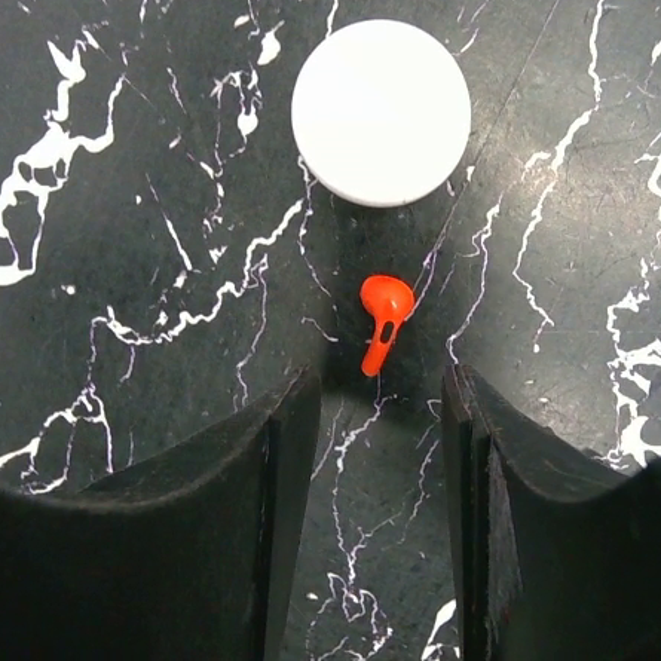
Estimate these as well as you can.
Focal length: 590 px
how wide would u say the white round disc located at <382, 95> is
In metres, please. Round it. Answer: 0.05 m.
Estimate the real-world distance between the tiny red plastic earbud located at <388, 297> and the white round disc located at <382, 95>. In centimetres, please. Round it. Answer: 6 cm.
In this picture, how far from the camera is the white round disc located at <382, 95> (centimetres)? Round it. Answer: 16 cm.
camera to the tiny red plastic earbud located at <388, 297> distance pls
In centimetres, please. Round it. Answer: 18 cm.
